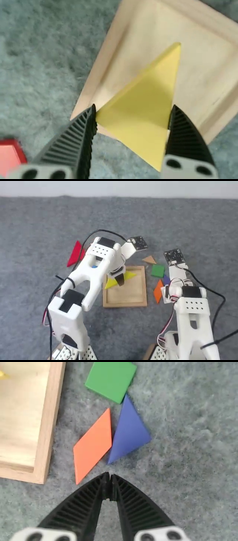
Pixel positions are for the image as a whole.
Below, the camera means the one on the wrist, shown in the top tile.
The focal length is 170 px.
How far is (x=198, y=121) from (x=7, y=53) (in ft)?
0.480

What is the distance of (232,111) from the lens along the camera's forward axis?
0.120m

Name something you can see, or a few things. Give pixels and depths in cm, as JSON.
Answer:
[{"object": "square wooden tray", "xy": [200, 75], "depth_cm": 11.2}, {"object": "yellow triangle", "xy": [145, 111], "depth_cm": 10.5}]

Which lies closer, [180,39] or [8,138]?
[180,39]

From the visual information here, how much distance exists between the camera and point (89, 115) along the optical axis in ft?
0.354

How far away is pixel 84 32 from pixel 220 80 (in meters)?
0.096

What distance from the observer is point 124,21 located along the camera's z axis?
0.338 feet

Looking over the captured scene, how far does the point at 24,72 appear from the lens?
120 mm

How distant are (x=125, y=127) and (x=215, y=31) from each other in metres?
0.078

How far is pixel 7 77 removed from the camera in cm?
12.1

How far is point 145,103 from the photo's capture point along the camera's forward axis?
4.05 inches

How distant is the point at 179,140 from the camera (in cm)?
8.7

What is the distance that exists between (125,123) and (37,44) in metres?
0.078

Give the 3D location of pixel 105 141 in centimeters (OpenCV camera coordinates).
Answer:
(-0.8, 4.6, 14.5)

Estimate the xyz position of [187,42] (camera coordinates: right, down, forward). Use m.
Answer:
(0.043, -0.027, 0.101)

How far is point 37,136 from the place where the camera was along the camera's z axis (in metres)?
0.145

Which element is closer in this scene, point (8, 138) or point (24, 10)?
point (24, 10)
